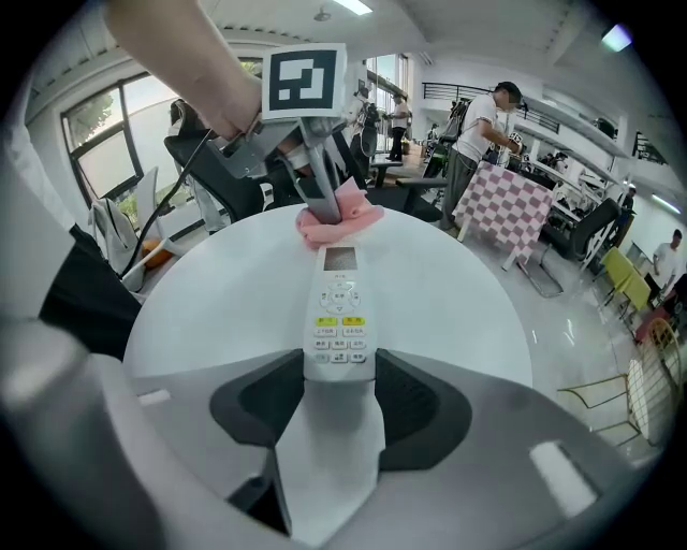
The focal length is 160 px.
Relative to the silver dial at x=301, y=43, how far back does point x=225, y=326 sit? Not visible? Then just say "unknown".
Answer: unknown
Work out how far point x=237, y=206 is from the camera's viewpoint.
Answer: 452 mm.
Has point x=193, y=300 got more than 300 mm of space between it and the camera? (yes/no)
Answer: No.
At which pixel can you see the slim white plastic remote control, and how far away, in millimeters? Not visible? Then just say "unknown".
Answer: x=338, y=306, 120 mm
